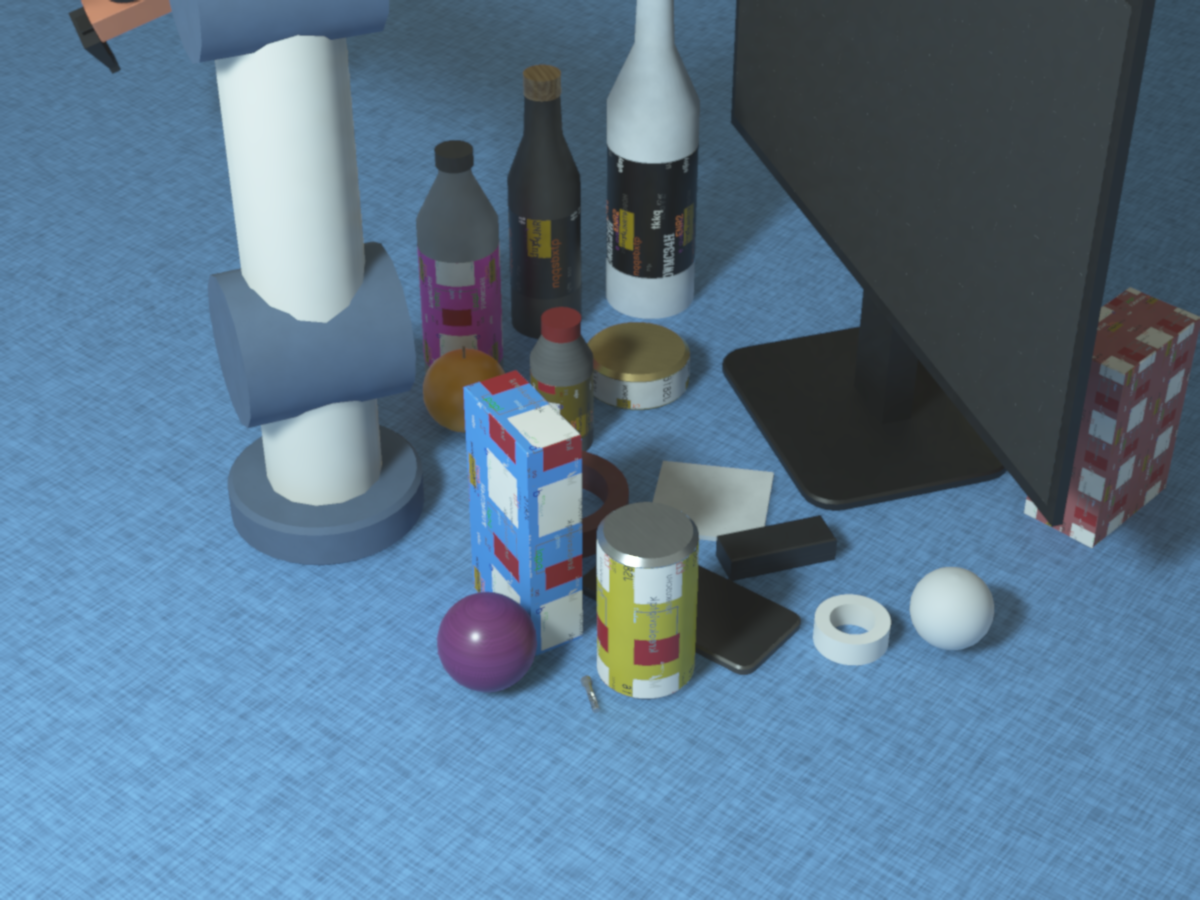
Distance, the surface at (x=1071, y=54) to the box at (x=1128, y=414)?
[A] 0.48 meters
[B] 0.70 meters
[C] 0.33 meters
[C] 0.33 meters
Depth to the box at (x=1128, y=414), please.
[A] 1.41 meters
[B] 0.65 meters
[A] 1.41 meters
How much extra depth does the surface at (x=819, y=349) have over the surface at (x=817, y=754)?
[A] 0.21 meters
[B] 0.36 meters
[B] 0.36 meters
